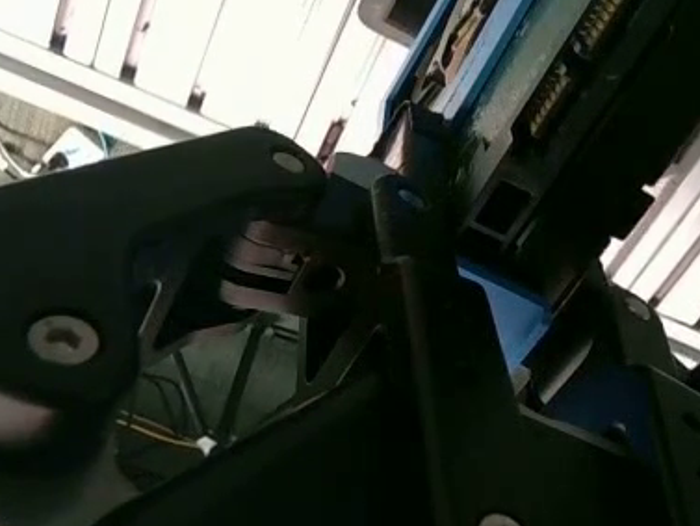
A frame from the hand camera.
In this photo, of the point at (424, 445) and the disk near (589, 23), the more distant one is the disk near (589, 23).
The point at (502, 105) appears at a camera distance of 0.123 m.
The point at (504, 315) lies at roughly 0.119 m from the camera.
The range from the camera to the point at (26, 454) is 0.069 m.
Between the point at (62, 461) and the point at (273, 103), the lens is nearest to the point at (62, 461).
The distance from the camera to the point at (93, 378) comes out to 0.070 m.
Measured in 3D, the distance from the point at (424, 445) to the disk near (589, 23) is 0.066 m.
